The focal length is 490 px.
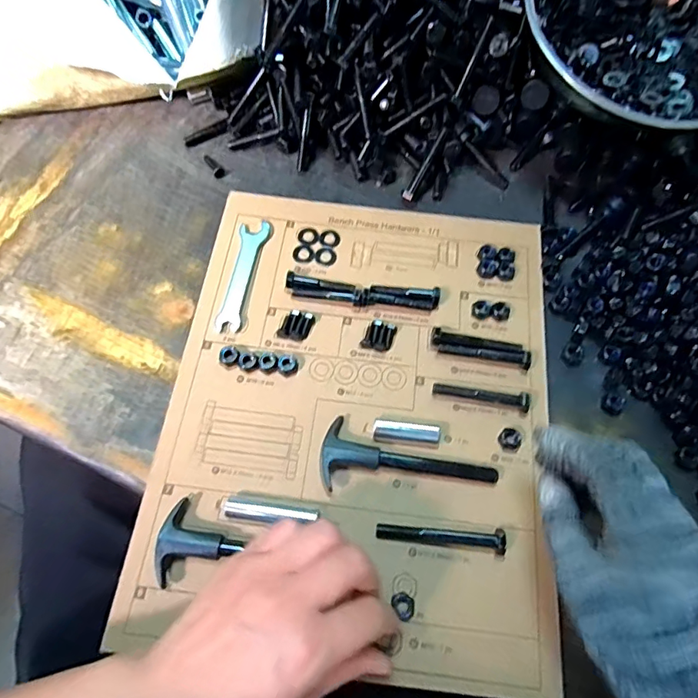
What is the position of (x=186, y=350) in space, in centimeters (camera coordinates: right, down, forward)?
(-13.6, 0.1, 40.9)

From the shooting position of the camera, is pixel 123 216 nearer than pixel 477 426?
No

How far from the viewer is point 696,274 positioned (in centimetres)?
38.4

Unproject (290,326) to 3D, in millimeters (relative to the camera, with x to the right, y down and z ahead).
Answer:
(-50, -19, 413)

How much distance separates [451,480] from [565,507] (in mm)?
97

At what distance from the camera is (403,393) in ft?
1.299

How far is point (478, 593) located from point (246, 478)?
0.608 feet

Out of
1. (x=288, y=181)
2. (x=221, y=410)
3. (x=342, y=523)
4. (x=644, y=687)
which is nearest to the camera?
(x=644, y=687)

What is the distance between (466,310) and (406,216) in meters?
0.114

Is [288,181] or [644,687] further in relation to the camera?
[288,181]

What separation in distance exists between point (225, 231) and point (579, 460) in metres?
0.350

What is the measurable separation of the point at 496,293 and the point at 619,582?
25.1cm

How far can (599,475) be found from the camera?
260 millimetres

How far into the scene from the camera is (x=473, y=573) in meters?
0.343

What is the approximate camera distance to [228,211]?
46.2 centimetres

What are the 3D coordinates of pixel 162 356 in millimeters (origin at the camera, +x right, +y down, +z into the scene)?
(-157, 6, 411)

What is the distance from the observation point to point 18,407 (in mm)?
393

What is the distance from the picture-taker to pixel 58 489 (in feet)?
1.456

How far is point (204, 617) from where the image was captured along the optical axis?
26.0 centimetres

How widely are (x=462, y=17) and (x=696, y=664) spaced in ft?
1.530

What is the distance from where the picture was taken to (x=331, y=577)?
0.862ft

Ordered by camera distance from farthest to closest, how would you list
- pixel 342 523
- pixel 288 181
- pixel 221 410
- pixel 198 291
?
1. pixel 288 181
2. pixel 198 291
3. pixel 221 410
4. pixel 342 523

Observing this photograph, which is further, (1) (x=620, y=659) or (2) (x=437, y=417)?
(2) (x=437, y=417)
